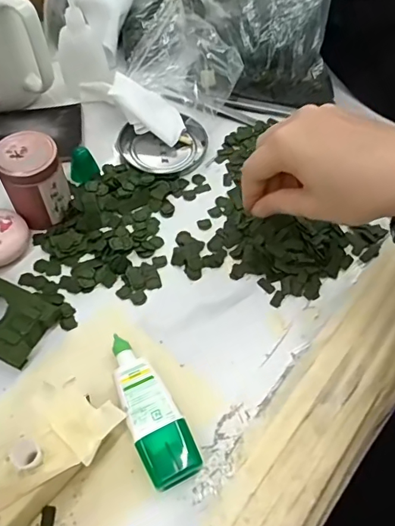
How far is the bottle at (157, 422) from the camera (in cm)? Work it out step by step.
Edge pixels: (114, 335), (184, 480)
True size ~ 10.0 cm
Size in pixels = sqrt((184 - 114)**2 + (480 - 335)**2) = 161 px
Focal length ~ 460 px
Depth = focal length * true size / size in pixels = 460 * 10.0 / 161 = 28.6 cm
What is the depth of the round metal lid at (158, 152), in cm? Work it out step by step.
Edge pixels: (117, 152), (207, 136)
True size ~ 8.3 cm
Size in pixels = sqrt((207 - 117)**2 + (152 - 136)**2) = 91 px
Depth = focal length * true size / size in pixels = 460 * 8.3 / 91 = 42.0 cm
